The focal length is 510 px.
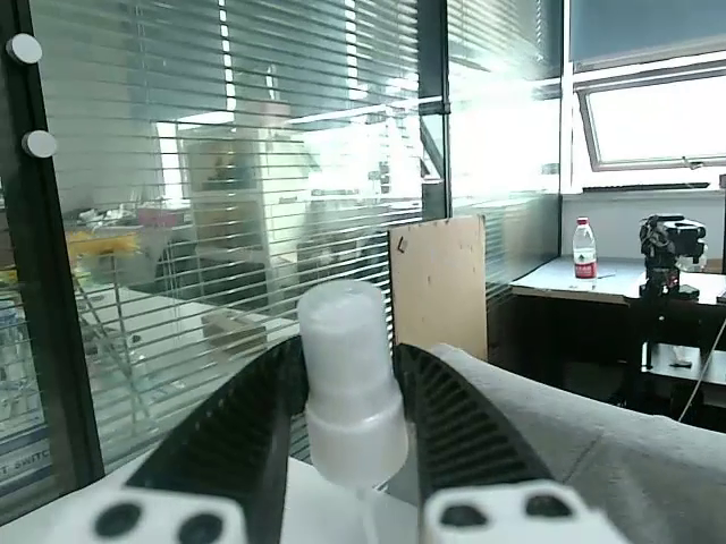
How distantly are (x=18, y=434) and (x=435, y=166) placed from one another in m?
1.011

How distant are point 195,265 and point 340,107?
43.9cm

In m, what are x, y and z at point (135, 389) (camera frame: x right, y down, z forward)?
(-0.327, 0.161, 0.708)

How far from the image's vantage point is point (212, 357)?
31.65 inches

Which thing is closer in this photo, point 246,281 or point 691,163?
point 246,281

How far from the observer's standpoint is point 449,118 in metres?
1.340

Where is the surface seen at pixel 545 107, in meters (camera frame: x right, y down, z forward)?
(0.624, -0.600, 1.861)

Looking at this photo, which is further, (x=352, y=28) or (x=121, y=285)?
(x=352, y=28)

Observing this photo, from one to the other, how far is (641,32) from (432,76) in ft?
3.616

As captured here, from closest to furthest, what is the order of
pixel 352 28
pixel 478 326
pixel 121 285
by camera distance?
pixel 121 285
pixel 352 28
pixel 478 326

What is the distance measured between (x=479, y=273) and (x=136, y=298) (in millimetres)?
975

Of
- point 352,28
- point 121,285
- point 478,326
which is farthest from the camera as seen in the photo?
point 478,326

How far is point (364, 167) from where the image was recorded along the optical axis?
1072 mm

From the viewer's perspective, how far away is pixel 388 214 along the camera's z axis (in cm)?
115.8

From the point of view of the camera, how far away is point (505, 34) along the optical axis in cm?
155.8

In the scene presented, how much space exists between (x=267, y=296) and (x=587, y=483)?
0.611 meters

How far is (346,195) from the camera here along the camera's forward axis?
1034 mm

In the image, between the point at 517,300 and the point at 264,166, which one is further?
the point at 517,300

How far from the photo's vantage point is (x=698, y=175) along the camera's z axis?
1.828 m

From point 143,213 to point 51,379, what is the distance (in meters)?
0.236

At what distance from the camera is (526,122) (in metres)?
1.731

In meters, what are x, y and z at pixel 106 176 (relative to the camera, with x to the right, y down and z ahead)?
(-0.339, -0.122, 0.652)

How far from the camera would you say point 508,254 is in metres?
1.674
